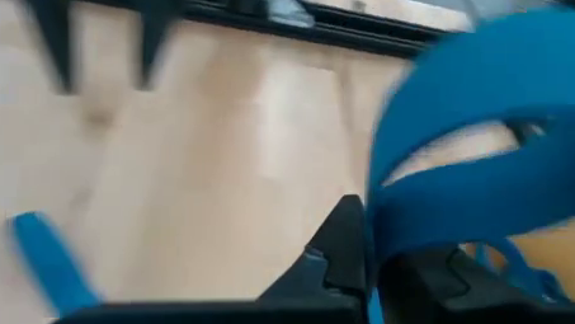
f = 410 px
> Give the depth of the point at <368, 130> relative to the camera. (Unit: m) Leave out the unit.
0.475
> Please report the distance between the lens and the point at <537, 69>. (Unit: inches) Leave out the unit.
2.4
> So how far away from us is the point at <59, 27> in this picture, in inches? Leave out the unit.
8.5
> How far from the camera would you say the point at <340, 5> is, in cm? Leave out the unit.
65.0
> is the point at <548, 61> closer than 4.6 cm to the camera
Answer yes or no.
no
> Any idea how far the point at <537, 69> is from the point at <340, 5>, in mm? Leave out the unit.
637
